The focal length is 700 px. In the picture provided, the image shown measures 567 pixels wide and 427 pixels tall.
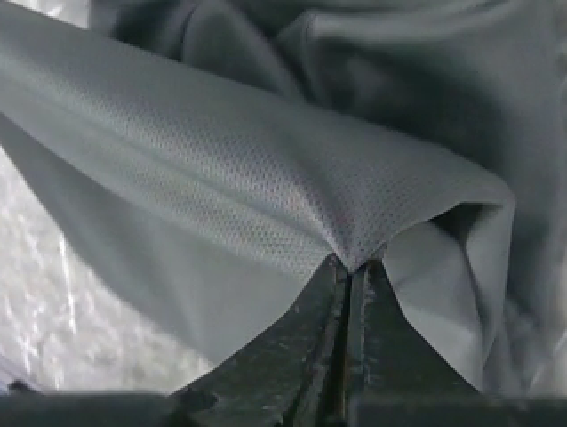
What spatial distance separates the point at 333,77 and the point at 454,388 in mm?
151

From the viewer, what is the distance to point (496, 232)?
18.7 centimetres

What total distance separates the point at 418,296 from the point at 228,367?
0.372ft

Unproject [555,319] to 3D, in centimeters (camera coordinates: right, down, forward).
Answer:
(8.7, 3.4, 21.5)

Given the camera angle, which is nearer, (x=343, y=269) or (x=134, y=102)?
(x=343, y=269)

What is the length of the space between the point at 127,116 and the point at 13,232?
0.386 meters

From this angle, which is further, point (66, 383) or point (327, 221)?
point (66, 383)

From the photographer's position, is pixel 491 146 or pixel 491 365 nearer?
pixel 491 146

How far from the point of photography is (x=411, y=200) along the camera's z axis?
0.150 metres

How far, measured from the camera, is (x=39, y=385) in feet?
2.212

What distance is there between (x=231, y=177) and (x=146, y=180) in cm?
3.2

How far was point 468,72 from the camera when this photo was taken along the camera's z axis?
0.598ft

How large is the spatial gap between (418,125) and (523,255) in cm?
5.1

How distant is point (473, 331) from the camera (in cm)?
20.1

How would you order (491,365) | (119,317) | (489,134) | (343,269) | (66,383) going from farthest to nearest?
(66,383)
(119,317)
(491,365)
(489,134)
(343,269)

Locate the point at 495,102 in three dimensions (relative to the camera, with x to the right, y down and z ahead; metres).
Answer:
(0.057, -0.030, 0.183)

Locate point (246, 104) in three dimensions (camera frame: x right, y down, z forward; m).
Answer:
(-0.009, -0.028, 0.177)

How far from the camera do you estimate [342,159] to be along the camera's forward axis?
0.158 metres

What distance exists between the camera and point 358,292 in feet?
0.381

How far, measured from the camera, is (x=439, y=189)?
0.159 m

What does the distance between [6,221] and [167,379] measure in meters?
0.178

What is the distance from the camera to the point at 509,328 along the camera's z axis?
0.217m

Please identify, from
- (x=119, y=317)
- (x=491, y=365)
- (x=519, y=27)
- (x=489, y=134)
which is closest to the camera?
(x=519, y=27)
